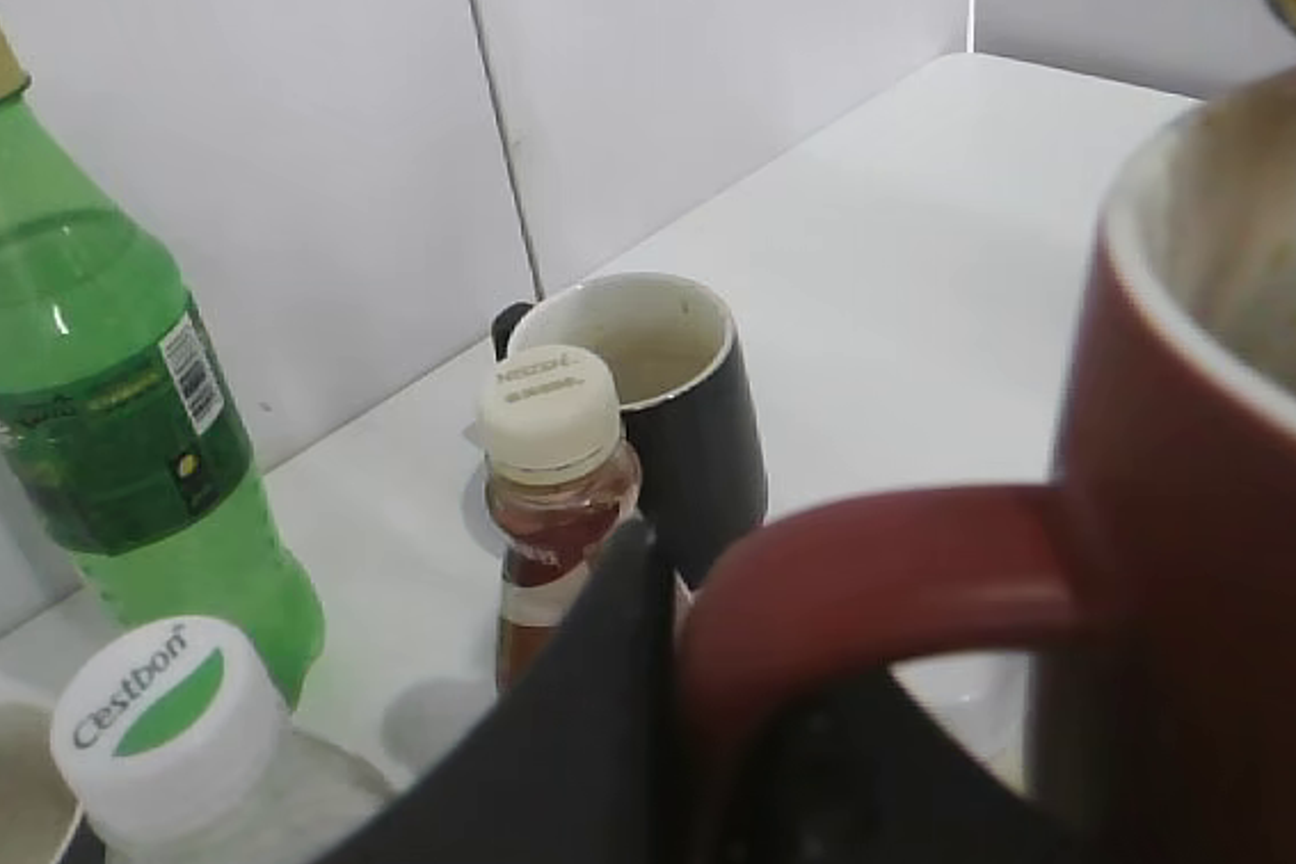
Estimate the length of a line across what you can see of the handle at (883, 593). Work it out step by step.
Physical span ≈ 2.8 cm
Opposite edges: (679, 665), (1059, 533)
Apparent span = √((1059 − 679)² + (665 − 533)²) = 402 px
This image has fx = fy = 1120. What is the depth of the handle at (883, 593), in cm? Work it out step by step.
Depth = focal length × physical span / apparent span = 1120 × 2.8 / 402 = 7.8 cm
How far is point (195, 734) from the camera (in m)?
0.18
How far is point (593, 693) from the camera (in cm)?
8.3
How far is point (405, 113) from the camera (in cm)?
48.7
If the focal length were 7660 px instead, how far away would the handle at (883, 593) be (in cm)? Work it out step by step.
Depth = focal length × physical span / apparent span = 7660 × 2.8 / 402 = 53.4 cm
